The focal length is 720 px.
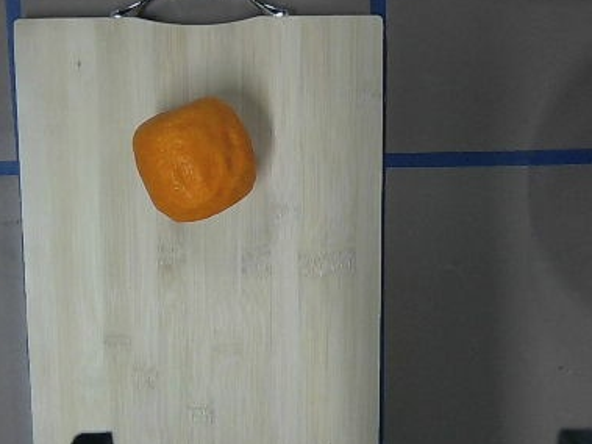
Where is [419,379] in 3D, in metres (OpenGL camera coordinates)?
(0.085, -0.108, -0.506)

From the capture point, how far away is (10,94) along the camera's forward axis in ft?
1.561

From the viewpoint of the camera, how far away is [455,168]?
48.0 centimetres

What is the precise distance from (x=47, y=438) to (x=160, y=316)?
120 mm

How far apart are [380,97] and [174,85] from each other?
0.135 m

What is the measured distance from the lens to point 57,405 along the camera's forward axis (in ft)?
1.653

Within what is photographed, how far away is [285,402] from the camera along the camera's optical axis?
503 mm

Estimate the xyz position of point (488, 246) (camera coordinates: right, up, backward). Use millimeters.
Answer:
(128, -16, -489)

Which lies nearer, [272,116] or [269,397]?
[272,116]

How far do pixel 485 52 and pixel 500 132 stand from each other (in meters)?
0.053

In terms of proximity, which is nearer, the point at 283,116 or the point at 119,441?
the point at 283,116

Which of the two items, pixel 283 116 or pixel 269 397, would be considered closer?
pixel 283 116

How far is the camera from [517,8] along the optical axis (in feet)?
1.511

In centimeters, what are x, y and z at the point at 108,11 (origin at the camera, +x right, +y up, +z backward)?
(-12.3, 13.8, -46.6)

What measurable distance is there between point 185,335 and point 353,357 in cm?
11.6

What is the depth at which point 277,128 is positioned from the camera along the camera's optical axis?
471mm

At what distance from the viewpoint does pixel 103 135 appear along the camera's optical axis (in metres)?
0.472

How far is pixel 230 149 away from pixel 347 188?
0.091 meters

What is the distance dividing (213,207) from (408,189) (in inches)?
5.33

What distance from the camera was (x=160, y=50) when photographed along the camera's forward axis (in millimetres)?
463

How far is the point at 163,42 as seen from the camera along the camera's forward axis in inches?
18.20
